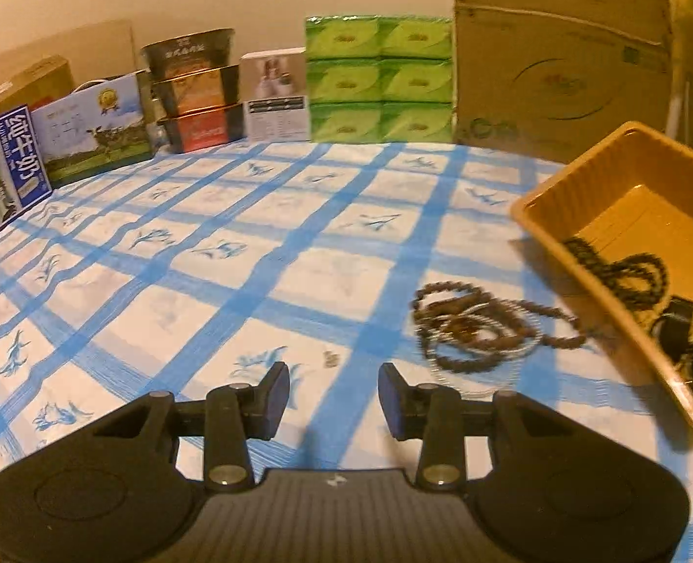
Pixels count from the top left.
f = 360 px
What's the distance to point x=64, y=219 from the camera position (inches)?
18.6 inches.

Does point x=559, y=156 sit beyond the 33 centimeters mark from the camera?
Yes.

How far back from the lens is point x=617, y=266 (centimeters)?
27.8 centimeters.

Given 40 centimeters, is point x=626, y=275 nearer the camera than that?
Yes.

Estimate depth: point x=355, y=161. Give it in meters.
0.561 meters.

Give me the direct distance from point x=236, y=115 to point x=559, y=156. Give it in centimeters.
64.9 centimeters.

